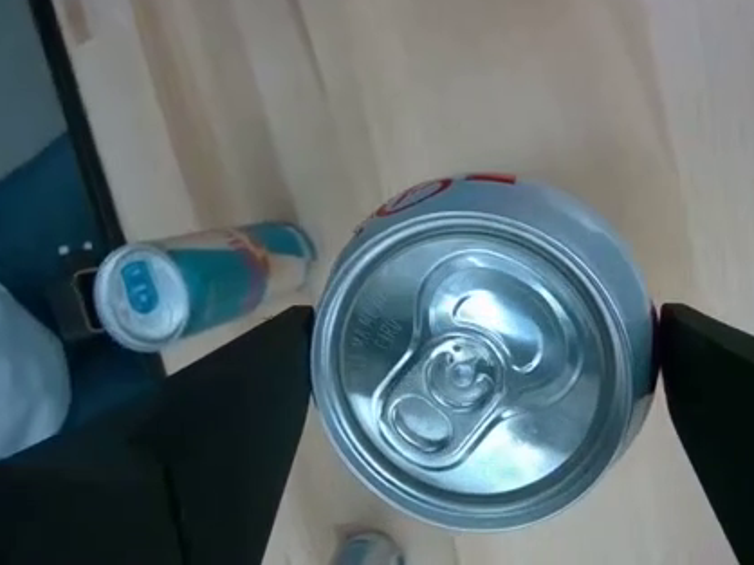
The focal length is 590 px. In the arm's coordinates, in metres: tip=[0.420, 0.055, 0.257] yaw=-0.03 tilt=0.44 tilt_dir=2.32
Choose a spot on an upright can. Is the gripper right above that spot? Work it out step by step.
Upright can: at (482, 374)
Where the gripper would land: (499, 338)
Gap right in the picture ≈ 0.000 m
Gap up in the picture ≈ -0.003 m
Picture right, in the arm's axes = (cos(yaw), sin(yaw)) = (cos(-0.03), sin(-0.03)) = (1.000, -0.030)
Picture up, in the arm's axes = (-sin(yaw), cos(yaw)) = (0.030, 1.000)
Move = gap right * picture right + gap up * picture up = 0.000 * (1.000, -0.030) + (-0.003) * (0.030, 1.000) = (0.000, -0.003) m
Target = tip + move = (0.420, 0.055) + (0.000, -0.003) = (0.420, 0.052) m
Distance to move = sqrt(0.000^2 + (-0.003)^2) = 0.003 m
Lined up (within 0.02 m)? 0.003 < 0.02, so yes
